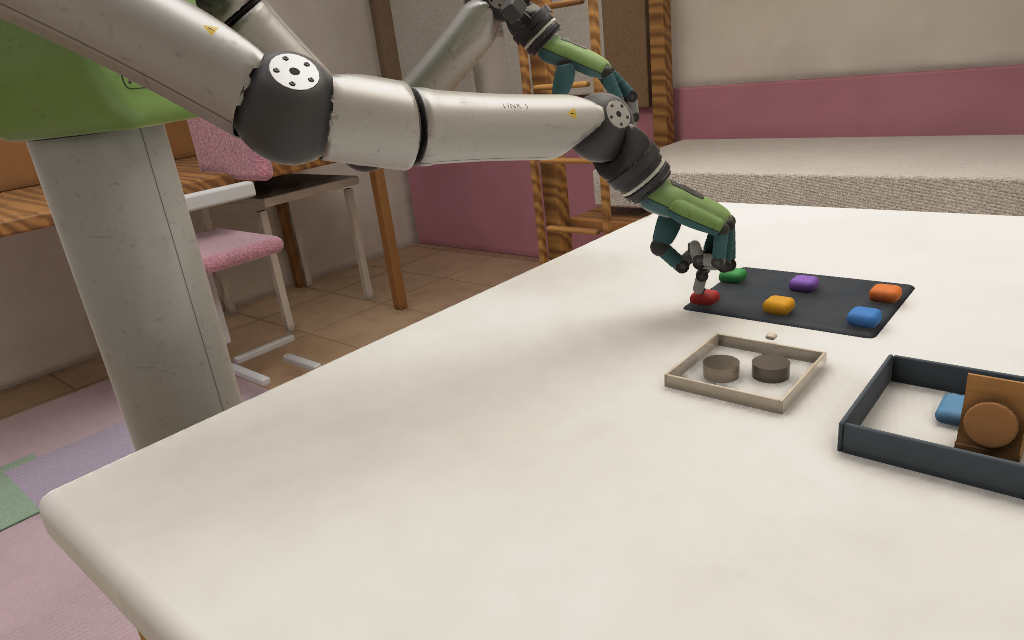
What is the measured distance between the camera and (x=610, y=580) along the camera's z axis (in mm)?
428

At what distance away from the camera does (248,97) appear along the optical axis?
562mm

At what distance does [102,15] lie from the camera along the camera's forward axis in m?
0.543

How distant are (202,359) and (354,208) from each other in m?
2.501

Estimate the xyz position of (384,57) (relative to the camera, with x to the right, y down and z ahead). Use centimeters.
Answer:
(-74.0, -152.3, 401.4)

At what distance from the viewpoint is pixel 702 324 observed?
788 millimetres

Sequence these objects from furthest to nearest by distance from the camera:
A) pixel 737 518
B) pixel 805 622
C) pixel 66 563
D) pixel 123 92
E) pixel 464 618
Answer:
1. pixel 66 563
2. pixel 123 92
3. pixel 737 518
4. pixel 464 618
5. pixel 805 622

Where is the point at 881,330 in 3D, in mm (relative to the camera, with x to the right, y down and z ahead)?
(384, 11, 720)

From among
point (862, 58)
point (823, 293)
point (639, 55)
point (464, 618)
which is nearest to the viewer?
point (464, 618)

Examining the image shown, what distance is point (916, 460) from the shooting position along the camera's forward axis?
492 mm

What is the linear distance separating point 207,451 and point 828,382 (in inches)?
22.58

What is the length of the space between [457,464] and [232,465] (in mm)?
206

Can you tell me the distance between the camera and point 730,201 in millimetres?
2160

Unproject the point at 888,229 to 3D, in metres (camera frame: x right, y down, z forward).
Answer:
(0.571, -0.137, 1.049)

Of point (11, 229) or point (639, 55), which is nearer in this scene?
point (11, 229)

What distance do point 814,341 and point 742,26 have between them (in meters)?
2.446

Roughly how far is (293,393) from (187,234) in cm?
30.2

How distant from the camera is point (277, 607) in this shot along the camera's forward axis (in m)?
0.439

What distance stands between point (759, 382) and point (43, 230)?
3192 millimetres

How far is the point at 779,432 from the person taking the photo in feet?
1.844

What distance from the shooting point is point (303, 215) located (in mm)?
3833

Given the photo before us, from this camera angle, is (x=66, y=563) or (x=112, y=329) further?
(x=66, y=563)
